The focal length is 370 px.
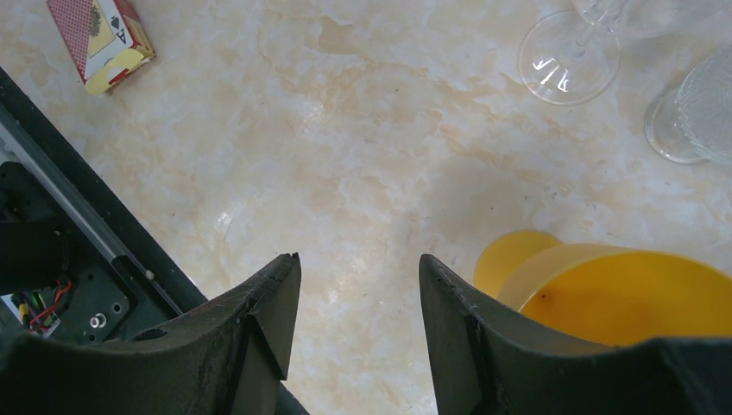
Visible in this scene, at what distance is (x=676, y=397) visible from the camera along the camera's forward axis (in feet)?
0.104

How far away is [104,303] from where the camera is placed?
1.115 feet

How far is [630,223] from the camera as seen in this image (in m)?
0.263

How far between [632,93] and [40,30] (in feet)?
1.740

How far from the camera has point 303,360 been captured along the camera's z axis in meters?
0.314

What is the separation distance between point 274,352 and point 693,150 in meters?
0.303

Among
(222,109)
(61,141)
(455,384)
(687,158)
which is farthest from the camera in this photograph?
(61,141)

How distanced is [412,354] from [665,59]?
281 mm

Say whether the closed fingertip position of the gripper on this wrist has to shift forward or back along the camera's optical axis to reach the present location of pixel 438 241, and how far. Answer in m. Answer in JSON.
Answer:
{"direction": "forward", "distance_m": 0.141}

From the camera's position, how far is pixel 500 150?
0.280m

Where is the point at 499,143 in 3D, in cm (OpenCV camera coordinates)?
(10.0, -5.0, 28.0)

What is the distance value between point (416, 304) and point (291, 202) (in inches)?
5.19

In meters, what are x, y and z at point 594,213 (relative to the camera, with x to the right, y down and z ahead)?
(0.165, 0.003, 0.267)

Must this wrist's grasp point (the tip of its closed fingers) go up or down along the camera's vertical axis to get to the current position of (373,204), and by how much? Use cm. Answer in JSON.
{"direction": "up", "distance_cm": 2.5}

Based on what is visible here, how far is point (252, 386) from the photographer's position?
0.088 m

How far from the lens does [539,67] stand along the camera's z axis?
274 mm

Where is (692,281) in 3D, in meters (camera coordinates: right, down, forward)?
(0.109, 0.024, 0.123)

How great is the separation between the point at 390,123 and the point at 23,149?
0.371 meters

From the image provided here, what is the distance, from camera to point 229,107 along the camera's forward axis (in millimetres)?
325

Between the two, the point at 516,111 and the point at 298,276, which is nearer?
the point at 298,276

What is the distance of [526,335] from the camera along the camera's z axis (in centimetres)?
7.3

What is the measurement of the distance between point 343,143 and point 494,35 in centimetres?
14.0

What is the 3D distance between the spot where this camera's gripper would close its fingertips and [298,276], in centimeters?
2.4

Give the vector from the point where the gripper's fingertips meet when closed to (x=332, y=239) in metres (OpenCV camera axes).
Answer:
(-0.024, 0.004, 0.158)

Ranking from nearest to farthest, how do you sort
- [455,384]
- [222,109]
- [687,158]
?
[455,384]
[687,158]
[222,109]

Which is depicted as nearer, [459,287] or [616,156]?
[459,287]

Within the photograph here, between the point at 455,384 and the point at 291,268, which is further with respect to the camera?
the point at 291,268
